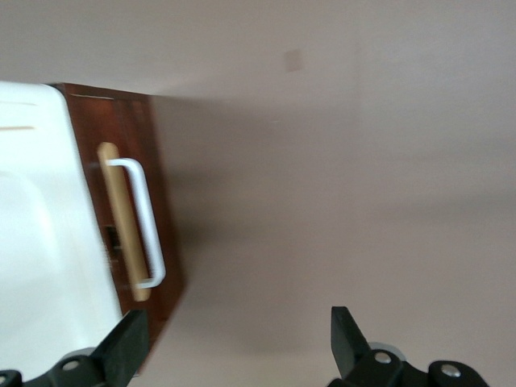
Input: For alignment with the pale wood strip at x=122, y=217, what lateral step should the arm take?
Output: Best guess: 6.1 inches left.
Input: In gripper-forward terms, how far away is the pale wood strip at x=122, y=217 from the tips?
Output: 8.6 inches in the pointing direction.
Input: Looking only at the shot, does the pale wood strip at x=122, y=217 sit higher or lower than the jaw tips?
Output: In the shot, the pale wood strip at x=122, y=217 appears higher than the jaw tips.
